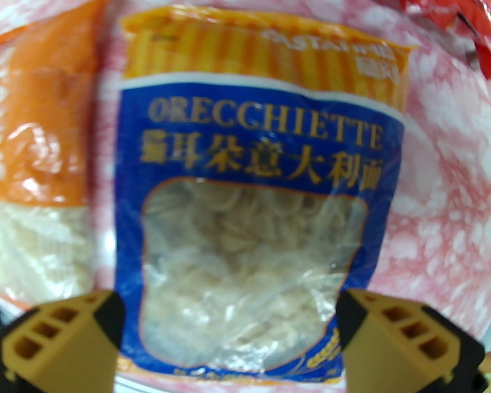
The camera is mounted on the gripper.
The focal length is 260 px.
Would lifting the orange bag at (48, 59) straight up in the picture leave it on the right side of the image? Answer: no
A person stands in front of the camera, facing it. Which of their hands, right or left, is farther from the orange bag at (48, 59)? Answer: left
